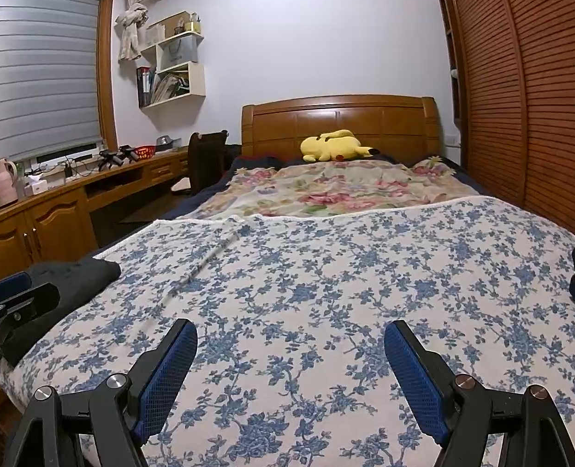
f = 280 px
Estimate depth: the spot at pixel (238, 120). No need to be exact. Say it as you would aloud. seven feet
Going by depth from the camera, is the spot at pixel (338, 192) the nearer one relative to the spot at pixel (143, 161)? yep
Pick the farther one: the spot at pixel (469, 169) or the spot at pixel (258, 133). the spot at pixel (258, 133)
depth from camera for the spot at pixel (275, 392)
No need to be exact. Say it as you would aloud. one foot
